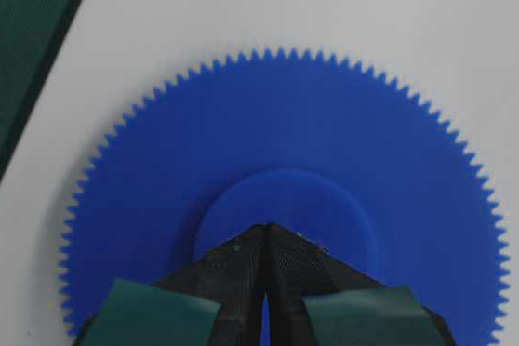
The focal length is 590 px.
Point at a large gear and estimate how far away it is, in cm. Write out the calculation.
Pixel: (309, 144)
Edges: (81, 183), (501, 217)
Apparent size = √((501 − 81)² + (217 − 183)²) = 421 px
Physical size ≈ 12.9 cm
Distance = focal length × physical size ÷ apparent size = 590 × 12.9 ÷ 421 = 18.1 cm
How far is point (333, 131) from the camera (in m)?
0.185
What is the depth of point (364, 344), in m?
0.074
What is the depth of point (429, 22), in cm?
21.4
